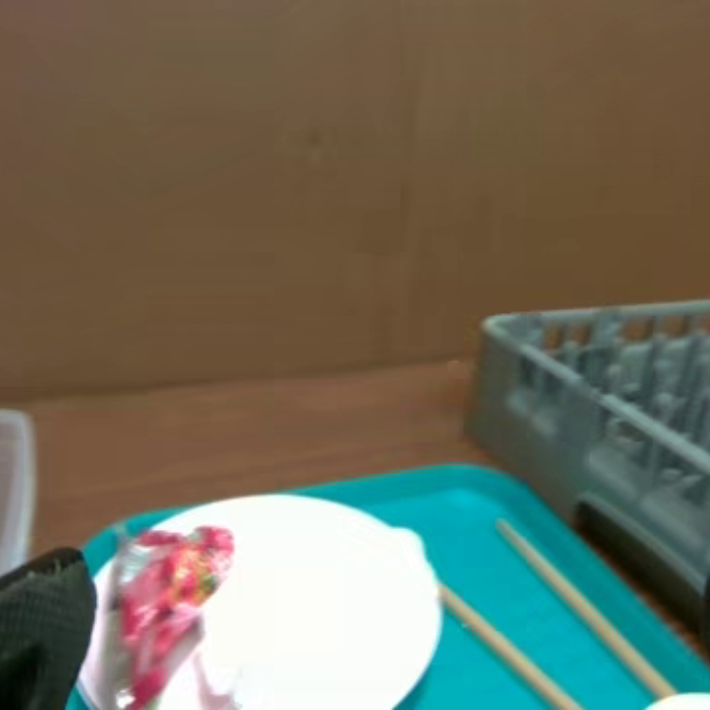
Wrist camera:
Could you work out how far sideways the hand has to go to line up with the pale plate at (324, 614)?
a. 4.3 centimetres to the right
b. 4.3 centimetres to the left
b
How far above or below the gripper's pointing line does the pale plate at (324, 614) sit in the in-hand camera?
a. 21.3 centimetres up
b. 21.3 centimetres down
b
